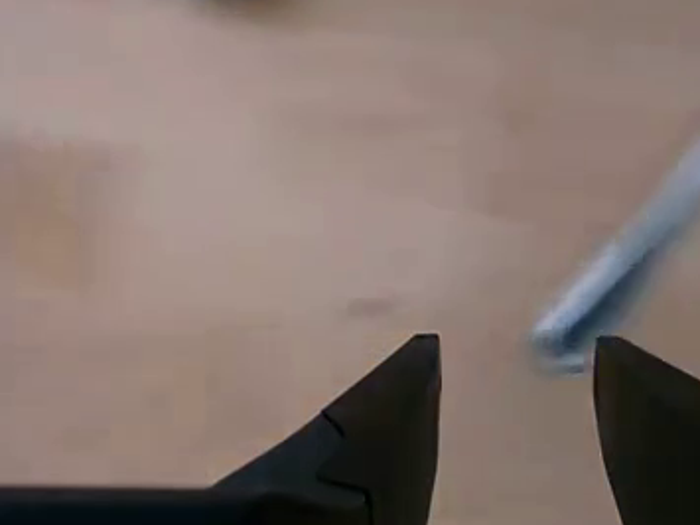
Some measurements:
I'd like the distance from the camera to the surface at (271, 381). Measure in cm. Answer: about 21.3 centimeters
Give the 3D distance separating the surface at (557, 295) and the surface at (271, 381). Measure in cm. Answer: about 9.6 centimeters
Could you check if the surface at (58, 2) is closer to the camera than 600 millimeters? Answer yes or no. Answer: yes
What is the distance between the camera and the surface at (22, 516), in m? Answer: about 0.038 meters
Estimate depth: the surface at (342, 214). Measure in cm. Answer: about 20.4 centimeters
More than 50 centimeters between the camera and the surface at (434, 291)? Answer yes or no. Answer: no
